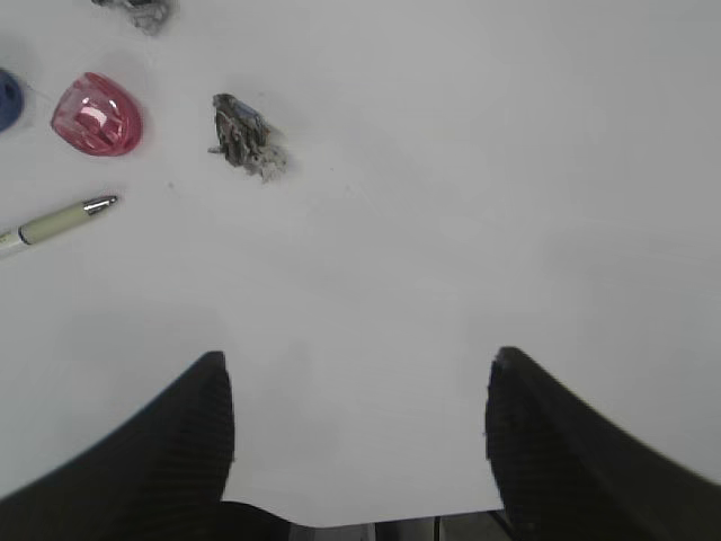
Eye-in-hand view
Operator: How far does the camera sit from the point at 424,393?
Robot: Looks like 33.2 cm.
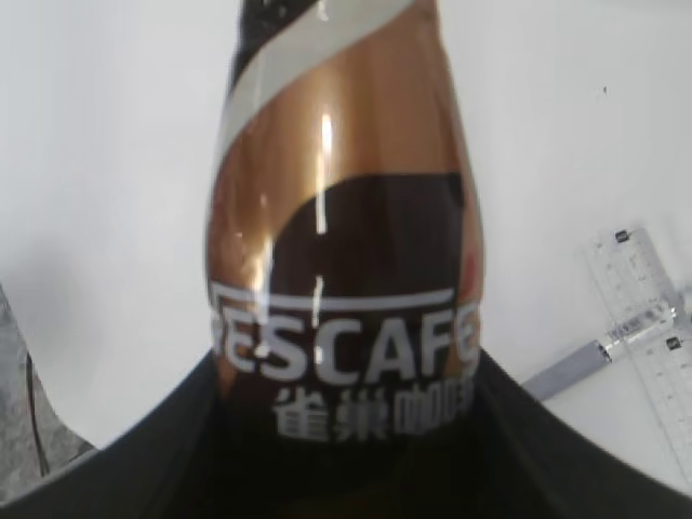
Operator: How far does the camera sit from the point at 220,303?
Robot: Looks like 8.7 cm.
